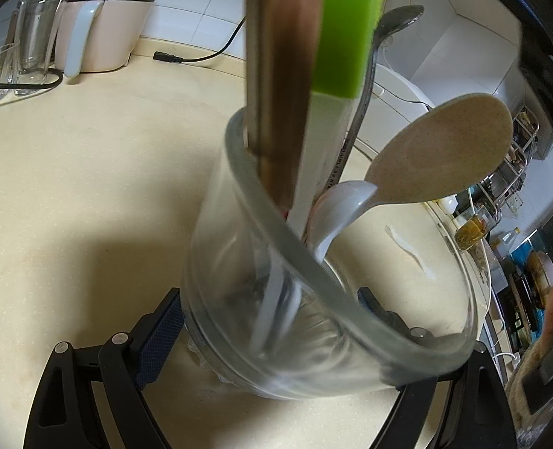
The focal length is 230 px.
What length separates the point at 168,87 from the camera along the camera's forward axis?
0.275 meters

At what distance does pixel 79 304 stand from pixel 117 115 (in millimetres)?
203

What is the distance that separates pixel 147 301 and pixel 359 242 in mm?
210

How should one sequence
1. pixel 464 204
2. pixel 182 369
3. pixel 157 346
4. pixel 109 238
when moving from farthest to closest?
pixel 464 204
pixel 109 238
pixel 182 369
pixel 157 346

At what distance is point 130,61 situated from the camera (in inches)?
11.36

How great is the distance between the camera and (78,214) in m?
0.110

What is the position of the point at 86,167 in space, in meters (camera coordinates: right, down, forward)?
(-0.149, -0.046, 0.132)

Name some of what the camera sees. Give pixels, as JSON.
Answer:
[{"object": "counter", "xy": [69, 199]}, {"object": "glass jar", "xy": [313, 274]}]

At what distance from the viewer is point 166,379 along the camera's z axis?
8.5 centimetres

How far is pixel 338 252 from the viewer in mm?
212

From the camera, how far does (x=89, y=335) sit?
77 millimetres

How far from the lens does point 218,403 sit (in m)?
0.088

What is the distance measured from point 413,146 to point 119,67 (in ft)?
1.454

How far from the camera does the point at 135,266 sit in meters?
0.115

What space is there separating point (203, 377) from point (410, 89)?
20.92 inches

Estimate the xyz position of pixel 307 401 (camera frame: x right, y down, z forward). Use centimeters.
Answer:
(2.0, 10.6, 10.8)

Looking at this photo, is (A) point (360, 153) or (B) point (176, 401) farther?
(A) point (360, 153)

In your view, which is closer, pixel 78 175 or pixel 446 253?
pixel 78 175
